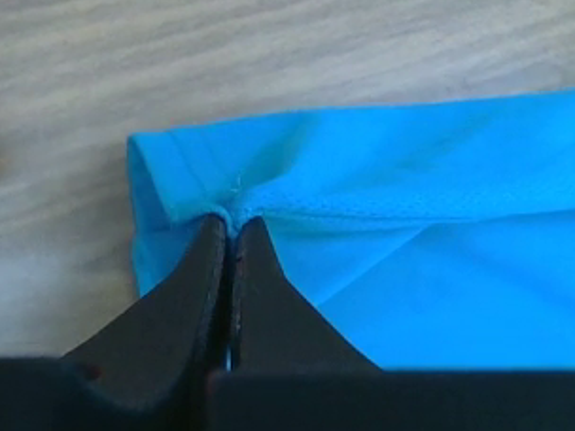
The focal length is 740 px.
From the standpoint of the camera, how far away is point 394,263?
0.730 feet

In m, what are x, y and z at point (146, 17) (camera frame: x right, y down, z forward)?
(-0.041, -0.058, 0.211)

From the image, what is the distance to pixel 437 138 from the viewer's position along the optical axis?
0.224 metres

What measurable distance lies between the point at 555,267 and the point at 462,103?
0.059 metres

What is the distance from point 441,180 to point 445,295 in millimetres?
35

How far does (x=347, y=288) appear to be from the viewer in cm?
21.8

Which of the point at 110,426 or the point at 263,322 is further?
the point at 263,322

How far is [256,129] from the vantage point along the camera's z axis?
8.37 inches

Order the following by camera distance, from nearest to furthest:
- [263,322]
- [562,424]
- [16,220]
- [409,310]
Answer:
1. [562,424]
2. [263,322]
3. [16,220]
4. [409,310]

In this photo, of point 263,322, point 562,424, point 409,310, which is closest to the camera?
point 562,424

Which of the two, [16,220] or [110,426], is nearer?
[110,426]

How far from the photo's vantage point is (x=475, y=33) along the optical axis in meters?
0.235

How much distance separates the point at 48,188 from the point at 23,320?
0.036m

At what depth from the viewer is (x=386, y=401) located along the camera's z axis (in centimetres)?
3.4

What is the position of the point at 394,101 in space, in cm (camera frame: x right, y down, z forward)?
(3.3, -3.6, 22.8)

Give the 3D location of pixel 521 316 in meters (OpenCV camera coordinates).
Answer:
(0.071, 0.030, 0.231)

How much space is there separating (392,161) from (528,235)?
52 mm

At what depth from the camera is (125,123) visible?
0.209 meters

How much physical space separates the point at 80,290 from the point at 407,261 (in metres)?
0.095

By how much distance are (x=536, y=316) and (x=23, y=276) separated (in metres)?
0.152

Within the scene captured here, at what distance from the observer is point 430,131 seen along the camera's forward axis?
0.224 meters

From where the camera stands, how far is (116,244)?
208 millimetres

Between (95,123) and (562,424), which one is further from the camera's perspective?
(95,123)
